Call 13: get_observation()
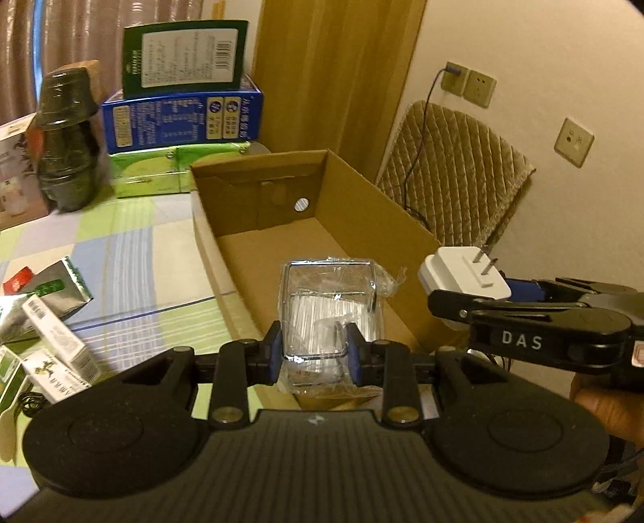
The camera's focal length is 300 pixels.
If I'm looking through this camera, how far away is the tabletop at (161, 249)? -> 40.4 cm
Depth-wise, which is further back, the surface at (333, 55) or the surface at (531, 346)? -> the surface at (333, 55)
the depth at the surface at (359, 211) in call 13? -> 41.1 cm
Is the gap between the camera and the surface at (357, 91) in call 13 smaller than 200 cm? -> yes
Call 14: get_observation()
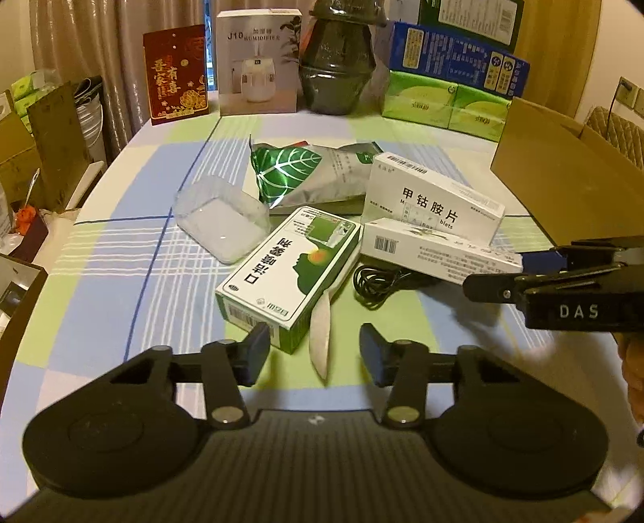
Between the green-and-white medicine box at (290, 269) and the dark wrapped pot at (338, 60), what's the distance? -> 38.1 cm
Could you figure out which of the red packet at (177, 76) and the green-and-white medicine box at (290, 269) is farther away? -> the red packet
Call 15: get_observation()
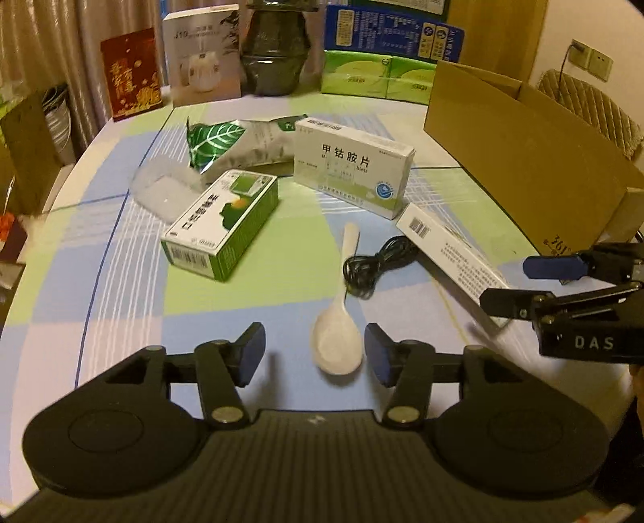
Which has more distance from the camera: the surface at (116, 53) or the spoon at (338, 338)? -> the surface at (116, 53)
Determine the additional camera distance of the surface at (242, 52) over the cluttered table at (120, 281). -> 21.6 cm
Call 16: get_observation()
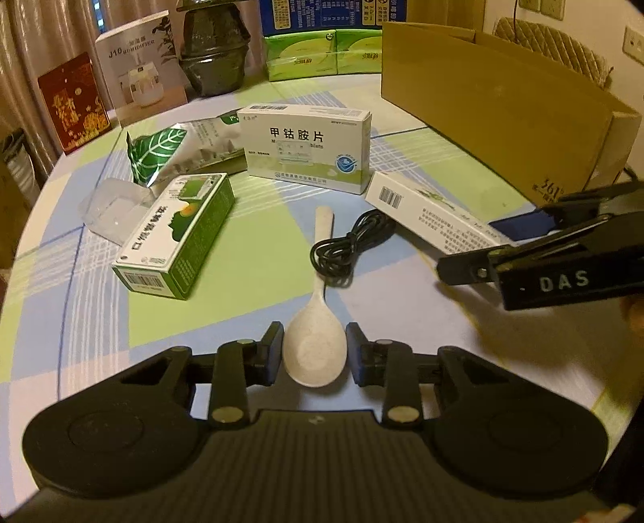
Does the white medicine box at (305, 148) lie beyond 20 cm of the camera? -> yes
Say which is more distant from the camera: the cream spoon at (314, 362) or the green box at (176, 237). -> the green box
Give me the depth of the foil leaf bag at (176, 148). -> 24.7 cm
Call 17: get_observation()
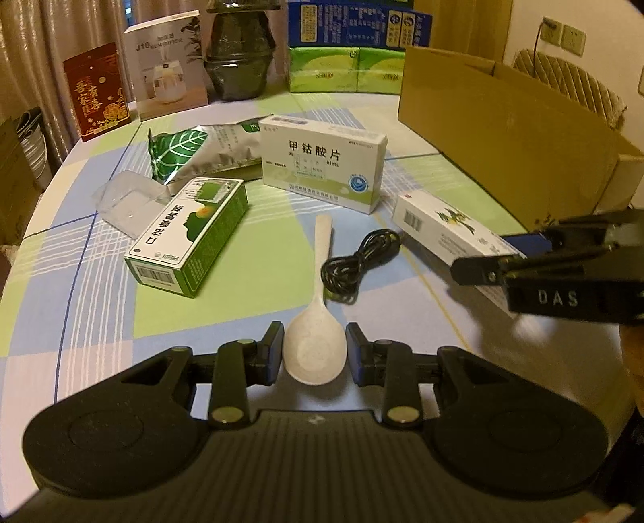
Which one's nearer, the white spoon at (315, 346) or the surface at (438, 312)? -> the white spoon at (315, 346)
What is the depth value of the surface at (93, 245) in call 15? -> 24.2 cm
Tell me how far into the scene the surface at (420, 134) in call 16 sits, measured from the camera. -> 33.7 cm
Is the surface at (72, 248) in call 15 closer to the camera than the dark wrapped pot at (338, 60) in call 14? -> yes
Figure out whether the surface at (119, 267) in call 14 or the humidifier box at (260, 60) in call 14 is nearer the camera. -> the surface at (119, 267) in call 14
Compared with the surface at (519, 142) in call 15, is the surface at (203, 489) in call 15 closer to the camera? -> yes
